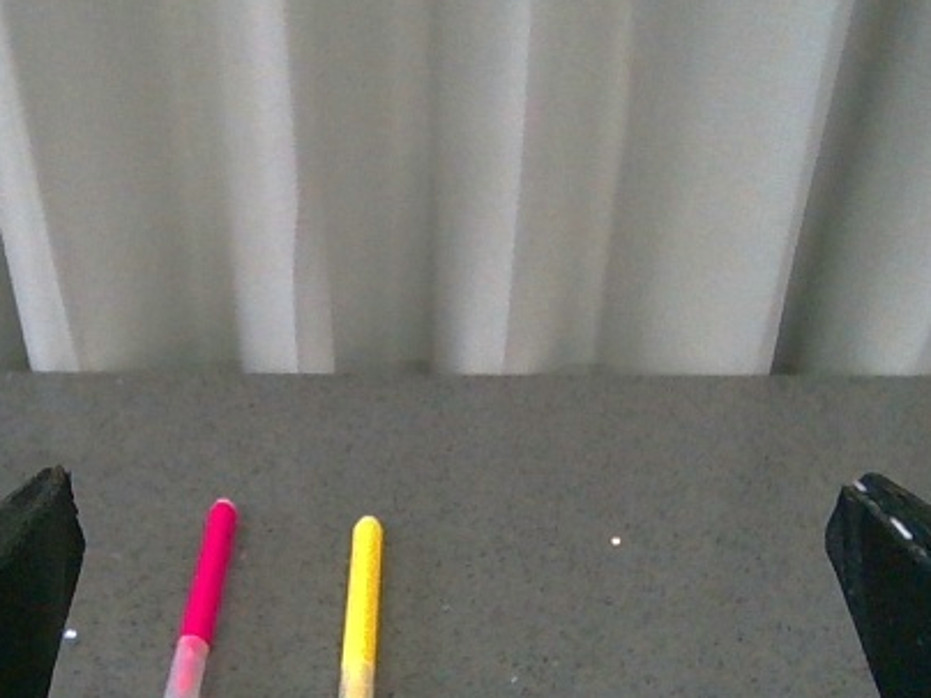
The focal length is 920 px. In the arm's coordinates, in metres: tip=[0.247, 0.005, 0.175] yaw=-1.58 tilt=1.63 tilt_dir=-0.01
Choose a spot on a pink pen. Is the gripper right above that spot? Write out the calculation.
Pink pen: pixel (197, 630)
Spot straight below the gripper: below the image
Gap right in the image ≈ -0.099 m
Gap up in the image ≈ 0.242 m
Image right, in the arm's axes = (cos(yaw), sin(yaw)) = (cos(-1.58), sin(-1.58)) = (-0.009, -1.000)
Image up, in the arm's axes = (-sin(yaw), cos(yaw)) = (1.000, -0.009)
Move = gap right * image right + gap up * image up = -0.099 * (-0.009, -1.000) + 0.242 * (1.000, -0.009) = (0.243, 0.097) m
New position = tip + move = (0.247, 0.005) + (0.243, 0.097) = (0.490, 0.102) m
Length of the move = sqrt(0.243^2 + 0.097^2) = 0.262 m
Lined up (within 0.02 m)? 0.262 >= 0.02, so no
